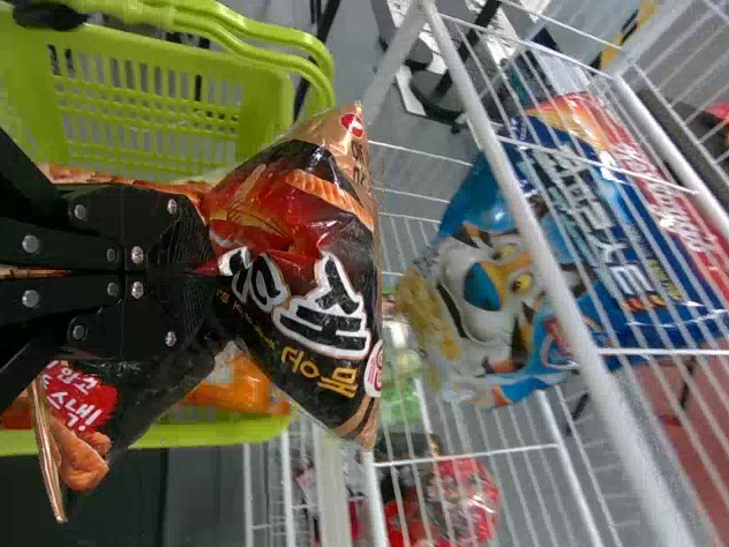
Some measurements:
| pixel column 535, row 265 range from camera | 25.7 centimetres. |
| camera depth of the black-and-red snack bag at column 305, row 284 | 17.8 centimetres. |
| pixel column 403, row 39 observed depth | 43.6 centimetres. |
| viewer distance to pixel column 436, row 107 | 219.4 centimetres. |
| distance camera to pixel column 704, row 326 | 36.6 centimetres. |
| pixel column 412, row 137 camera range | 205.4 centimetres. |
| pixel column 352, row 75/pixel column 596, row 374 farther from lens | Pixel column 352, row 75. |
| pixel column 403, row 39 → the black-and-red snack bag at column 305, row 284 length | 35.2 centimetres. |
